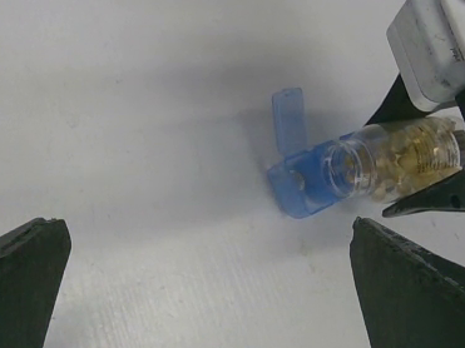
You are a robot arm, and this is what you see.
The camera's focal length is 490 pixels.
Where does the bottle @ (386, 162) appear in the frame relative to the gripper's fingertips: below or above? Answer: Above
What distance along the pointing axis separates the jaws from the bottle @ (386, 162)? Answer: 4.4 in
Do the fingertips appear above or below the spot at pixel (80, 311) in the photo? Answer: Above
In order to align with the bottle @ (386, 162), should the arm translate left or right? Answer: Right
